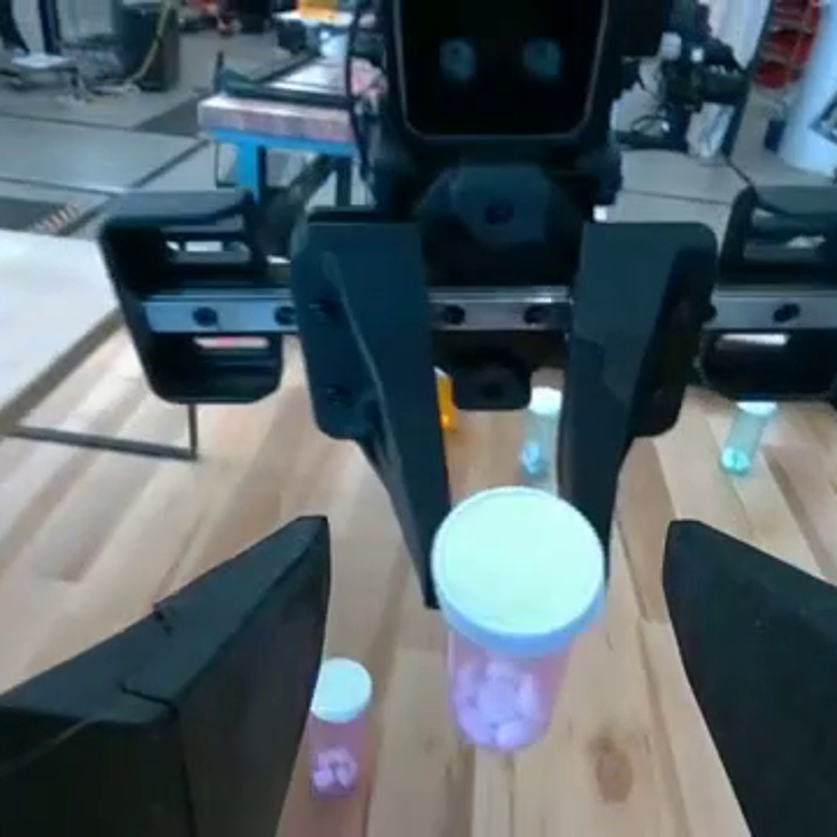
Query: If the pink white-capped bottle at (x=519, y=549) and the white cap at (x=342, y=682) were accidentally swapped, on which side of the white cap at (x=342, y=682) would the pink white-capped bottle at (x=519, y=549) then be, right or left?
Result: left
Query: If a robot asked for the leftmost of the pink white-capped bottle at (x=519, y=549) and the white cap at (x=342, y=682) picked the pink white-capped bottle at (x=519, y=549), did it make a mistake?
Result: yes
Query: Suppose scene points in front of the lens get negative z values. Which object's z is the maximum of the two, the white cap at (x=342, y=682) or the pink white-capped bottle at (x=519, y=549)?
Result: the pink white-capped bottle
